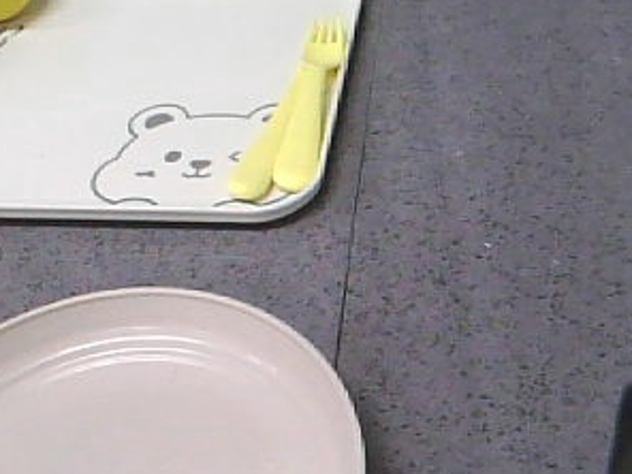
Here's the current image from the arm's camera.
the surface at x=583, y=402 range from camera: 16.6 in
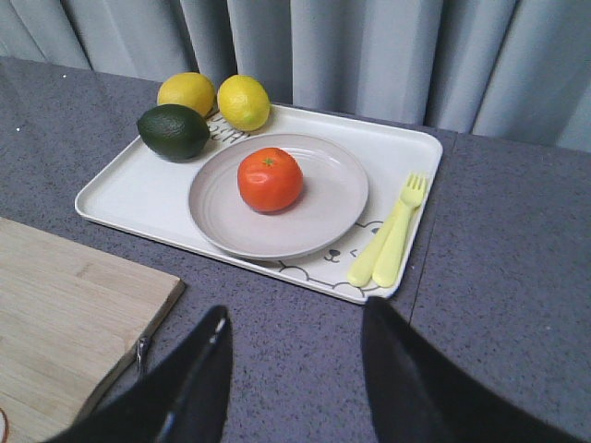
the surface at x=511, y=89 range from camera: 21.0 in
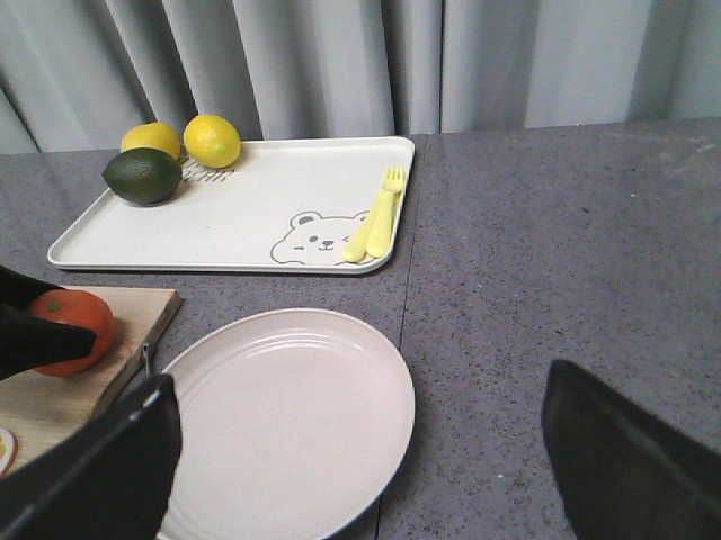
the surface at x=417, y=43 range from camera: 26.5 in
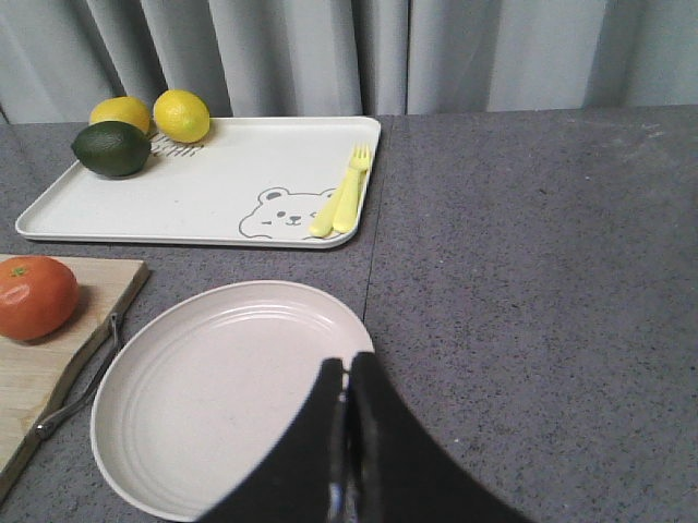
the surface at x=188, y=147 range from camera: 28.0 in
